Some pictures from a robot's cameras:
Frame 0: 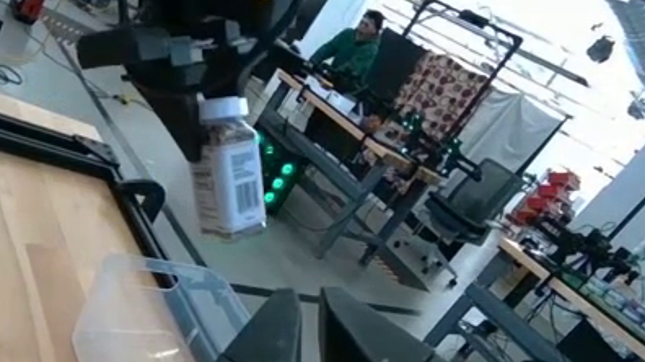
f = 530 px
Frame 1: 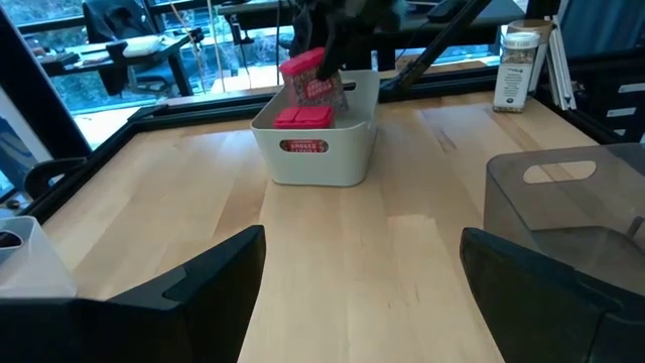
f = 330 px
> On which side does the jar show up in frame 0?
left
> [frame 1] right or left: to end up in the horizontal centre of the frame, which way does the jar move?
left
